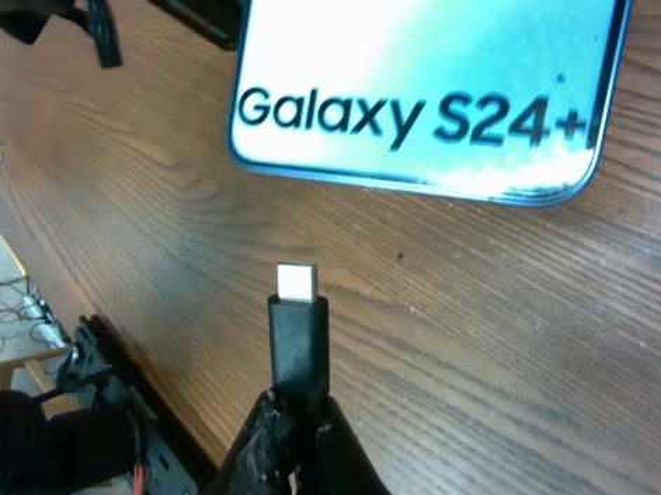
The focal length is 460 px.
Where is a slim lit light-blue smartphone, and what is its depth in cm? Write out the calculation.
Pixel: (428, 97)
Edge pixels: (229, 103), (612, 103)
Apparent size = 612 - 229 = 383 px
Physical size ≈ 7.6 cm
Distance = focal length · physical size / apparent size = 460 · 7.6 / 383 = 9.1 cm
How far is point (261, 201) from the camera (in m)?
0.356
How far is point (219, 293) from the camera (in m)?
0.383
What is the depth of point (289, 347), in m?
0.091
